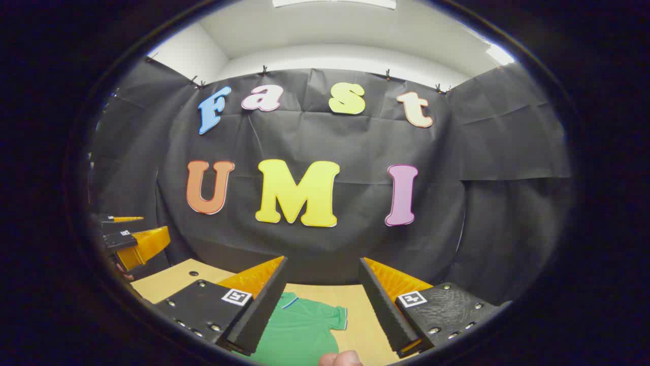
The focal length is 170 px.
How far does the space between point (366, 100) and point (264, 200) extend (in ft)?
2.72

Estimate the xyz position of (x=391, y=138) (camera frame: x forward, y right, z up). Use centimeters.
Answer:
(75.9, 34.1, 28.7)

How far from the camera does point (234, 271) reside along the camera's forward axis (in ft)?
2.00

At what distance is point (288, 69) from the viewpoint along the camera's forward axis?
2.609 ft

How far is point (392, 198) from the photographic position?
0.69m

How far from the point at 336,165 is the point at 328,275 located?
0.57 metres

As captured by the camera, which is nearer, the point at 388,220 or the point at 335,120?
the point at 388,220

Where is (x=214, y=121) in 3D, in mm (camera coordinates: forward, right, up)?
(705, -647, 436)

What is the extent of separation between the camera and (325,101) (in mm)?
787

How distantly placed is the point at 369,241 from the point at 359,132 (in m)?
0.59

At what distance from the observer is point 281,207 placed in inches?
26.61

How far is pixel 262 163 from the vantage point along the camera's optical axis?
692 millimetres

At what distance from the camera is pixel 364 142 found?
0.74 metres

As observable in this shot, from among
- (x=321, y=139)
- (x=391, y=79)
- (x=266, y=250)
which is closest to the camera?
(x=266, y=250)

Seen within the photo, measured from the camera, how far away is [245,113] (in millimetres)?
720

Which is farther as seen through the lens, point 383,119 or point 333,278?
point 383,119

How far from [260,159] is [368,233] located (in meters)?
0.61
